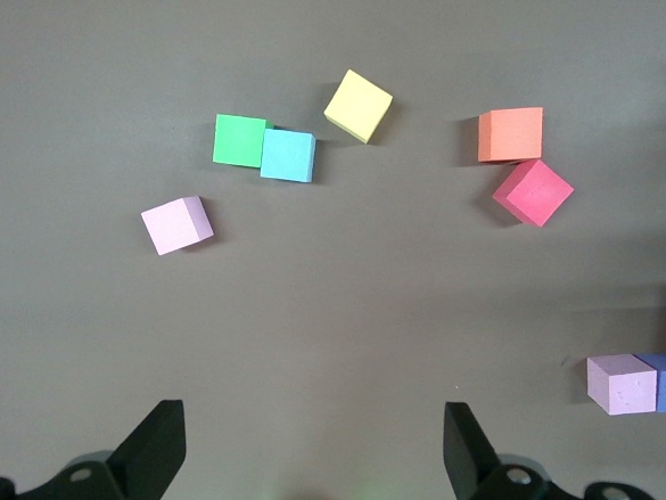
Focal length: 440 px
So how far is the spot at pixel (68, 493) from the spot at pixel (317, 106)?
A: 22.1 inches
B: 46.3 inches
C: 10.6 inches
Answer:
A
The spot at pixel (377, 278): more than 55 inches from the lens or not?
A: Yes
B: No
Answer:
B
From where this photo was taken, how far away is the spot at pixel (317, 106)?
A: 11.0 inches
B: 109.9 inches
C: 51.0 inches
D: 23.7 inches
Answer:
D
